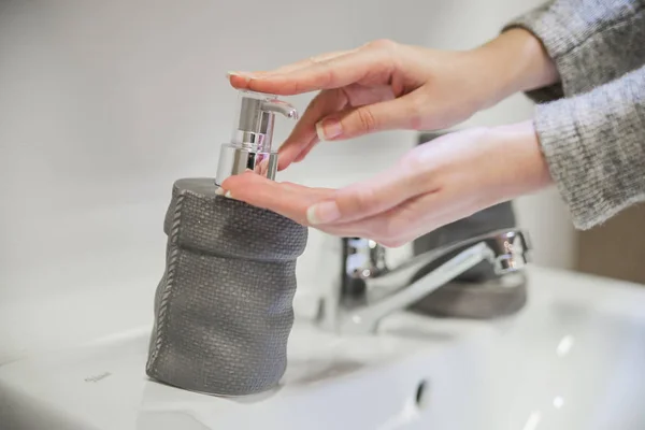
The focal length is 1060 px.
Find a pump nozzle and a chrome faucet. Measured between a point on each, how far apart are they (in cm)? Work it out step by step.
Pump nozzle: pixel (253, 137), depth: about 59.7 cm
Chrome faucet: pixel (405, 281), depth: about 79.3 cm
Offset across the image: about 13.8 cm
Depth offset = 79.3 - 59.7 = 19.6 cm
Distance = sqrt(offset across the image^2 + depth offset^2) = sqrt(13.8^2 + 19.6^2) = 24.0 cm
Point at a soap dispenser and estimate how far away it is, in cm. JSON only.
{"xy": [228, 272], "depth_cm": 59.6}
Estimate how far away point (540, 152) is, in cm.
59.5
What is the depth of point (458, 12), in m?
0.946
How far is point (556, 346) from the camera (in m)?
0.862
